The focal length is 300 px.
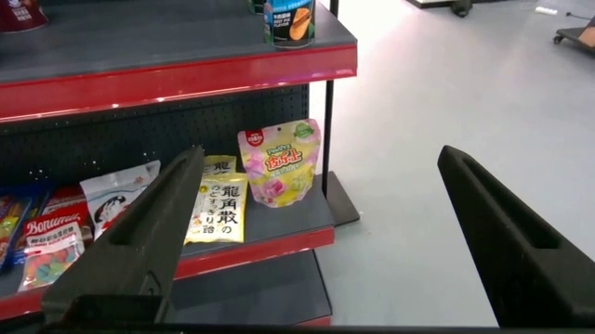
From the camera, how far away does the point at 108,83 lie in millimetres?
339

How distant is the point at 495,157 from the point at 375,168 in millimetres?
724

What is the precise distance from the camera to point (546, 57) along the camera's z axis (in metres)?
2.51

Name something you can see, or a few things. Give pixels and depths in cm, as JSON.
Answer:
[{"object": "pink-green pouch", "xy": [278, 162], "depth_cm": 65.7}, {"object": "yellow-white bag", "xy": [216, 200], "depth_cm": 71.7}]

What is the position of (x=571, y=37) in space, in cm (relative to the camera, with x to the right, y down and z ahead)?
(229.6, -110.1, 260.9)

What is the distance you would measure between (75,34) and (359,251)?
1134 mm

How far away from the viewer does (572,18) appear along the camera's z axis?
3.02m

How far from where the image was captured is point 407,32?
106.76 inches

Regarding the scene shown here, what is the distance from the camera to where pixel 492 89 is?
7.134 feet

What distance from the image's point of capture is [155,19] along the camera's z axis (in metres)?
0.47

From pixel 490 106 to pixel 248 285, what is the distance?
1.94 metres

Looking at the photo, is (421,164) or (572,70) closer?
(421,164)

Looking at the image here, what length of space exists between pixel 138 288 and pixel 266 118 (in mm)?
757

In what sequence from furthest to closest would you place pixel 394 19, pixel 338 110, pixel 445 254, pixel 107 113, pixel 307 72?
1. pixel 394 19
2. pixel 338 110
3. pixel 445 254
4. pixel 107 113
5. pixel 307 72

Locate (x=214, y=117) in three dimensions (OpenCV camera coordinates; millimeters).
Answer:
(-213, -127, 776)

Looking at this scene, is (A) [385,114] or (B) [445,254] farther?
(A) [385,114]

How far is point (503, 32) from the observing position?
2.78 meters

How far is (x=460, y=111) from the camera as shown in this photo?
6.516 feet
